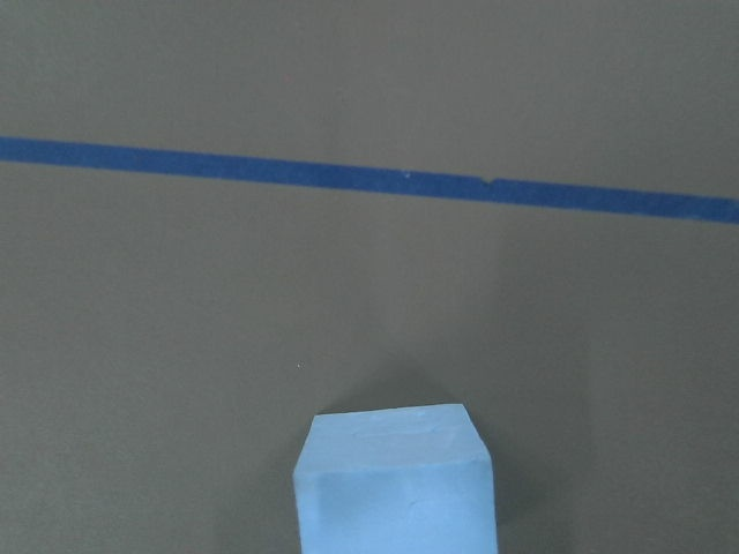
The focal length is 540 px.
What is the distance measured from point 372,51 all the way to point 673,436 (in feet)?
0.655

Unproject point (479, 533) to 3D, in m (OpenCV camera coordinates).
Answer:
(0.033, 0.076, 0.159)

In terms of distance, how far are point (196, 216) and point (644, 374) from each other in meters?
0.194

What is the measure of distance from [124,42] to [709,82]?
0.769 ft

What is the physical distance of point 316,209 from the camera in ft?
0.715

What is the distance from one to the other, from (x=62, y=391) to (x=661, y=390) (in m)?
0.249

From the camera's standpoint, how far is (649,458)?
0.221 meters

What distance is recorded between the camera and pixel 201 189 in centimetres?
21.9

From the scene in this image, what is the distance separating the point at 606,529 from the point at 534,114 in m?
0.174

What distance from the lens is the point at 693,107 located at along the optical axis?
21.2 cm

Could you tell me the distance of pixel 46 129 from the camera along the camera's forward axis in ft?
0.717

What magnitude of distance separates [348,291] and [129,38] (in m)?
0.135

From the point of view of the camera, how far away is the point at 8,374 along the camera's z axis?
8.88 inches

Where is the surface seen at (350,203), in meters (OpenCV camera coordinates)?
(-0.008, -0.031, 0.218)

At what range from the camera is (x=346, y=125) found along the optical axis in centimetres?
21.6

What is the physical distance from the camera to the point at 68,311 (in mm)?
223

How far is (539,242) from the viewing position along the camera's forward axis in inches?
8.53

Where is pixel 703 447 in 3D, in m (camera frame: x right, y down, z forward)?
(0.138, 0.069, 0.220)
